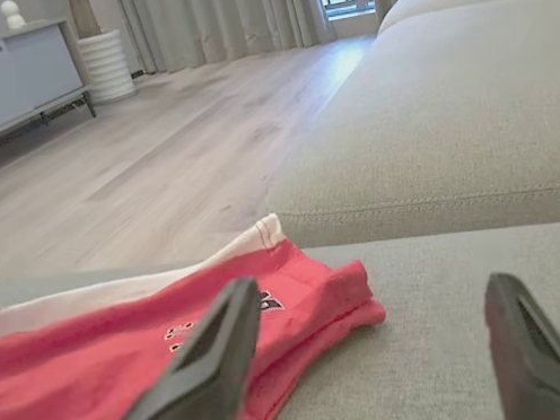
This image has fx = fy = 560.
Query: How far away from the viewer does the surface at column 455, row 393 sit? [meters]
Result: 0.221
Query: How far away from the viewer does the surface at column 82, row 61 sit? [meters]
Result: 3.209
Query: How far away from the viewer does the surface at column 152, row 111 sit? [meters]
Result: 2.937
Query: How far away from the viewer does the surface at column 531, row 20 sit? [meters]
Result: 0.983
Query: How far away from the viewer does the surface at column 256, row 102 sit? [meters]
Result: 2.600
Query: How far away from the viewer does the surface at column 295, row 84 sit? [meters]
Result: 2.723
